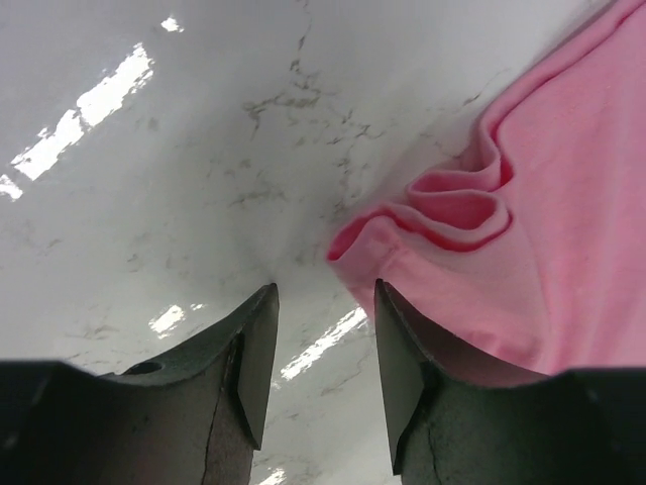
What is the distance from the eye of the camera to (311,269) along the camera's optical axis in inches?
6.00

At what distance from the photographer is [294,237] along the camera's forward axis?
0.145 metres

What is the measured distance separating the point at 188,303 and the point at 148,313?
0.046 feet

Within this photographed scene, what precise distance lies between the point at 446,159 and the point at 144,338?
0.131 m

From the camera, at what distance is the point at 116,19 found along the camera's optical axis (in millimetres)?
105

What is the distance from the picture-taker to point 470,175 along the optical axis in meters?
0.146

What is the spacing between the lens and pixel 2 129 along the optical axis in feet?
0.356

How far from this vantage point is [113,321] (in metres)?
0.140

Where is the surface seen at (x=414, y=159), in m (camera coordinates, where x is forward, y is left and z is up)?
(0.146, -0.032, 0.031)

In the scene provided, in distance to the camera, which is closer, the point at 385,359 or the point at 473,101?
the point at 385,359

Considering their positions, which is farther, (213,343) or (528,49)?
(528,49)

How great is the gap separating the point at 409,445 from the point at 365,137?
0.096 meters

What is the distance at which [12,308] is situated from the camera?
129 mm

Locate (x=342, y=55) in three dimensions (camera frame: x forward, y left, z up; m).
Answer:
(0.124, -0.004, 0.060)

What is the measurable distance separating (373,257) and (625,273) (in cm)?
13.6

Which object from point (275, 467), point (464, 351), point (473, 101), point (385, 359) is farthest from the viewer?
point (275, 467)

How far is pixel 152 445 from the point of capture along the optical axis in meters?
0.052

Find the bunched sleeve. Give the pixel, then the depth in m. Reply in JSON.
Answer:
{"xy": [453, 206], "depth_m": 0.147}
